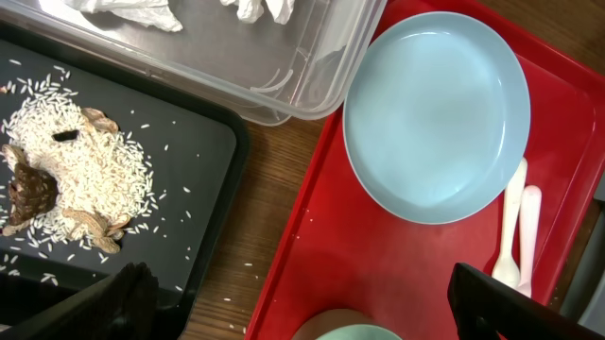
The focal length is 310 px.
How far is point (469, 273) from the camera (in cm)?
8.5
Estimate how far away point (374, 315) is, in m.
0.300
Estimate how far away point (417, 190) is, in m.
0.291
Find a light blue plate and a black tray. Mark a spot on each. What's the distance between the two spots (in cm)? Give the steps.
Light blue plate: pixel (438, 100), depth ≈ 28.5 cm
Black tray: pixel (209, 133), depth ≈ 24.9 cm
Gap in the image plane ≈ 20.5 cm
Depth gap = 28.5 - 24.9 = 3.6 cm
Total distance = sqrt(gap in the image plane^2 + depth gap^2) = sqrt(20.5^2 + 3.6^2) = 20.8 cm
